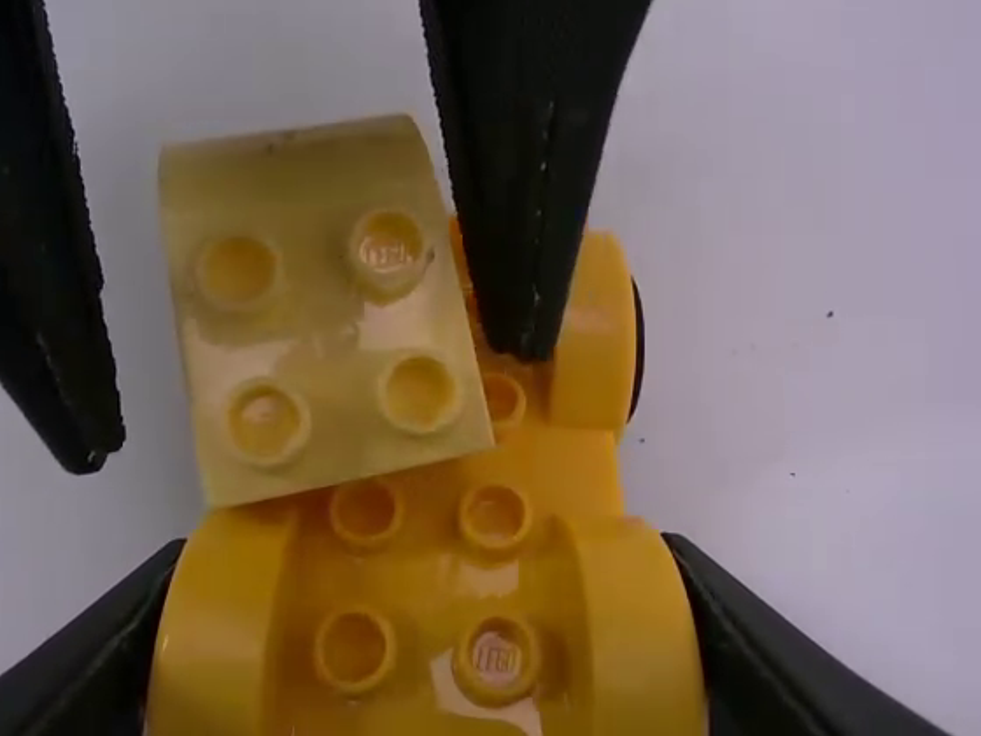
0.02 m wide hole, the pale yellow block pass or not
No
What's the distance to the pale yellow block from the camera position?
About 0.076 m
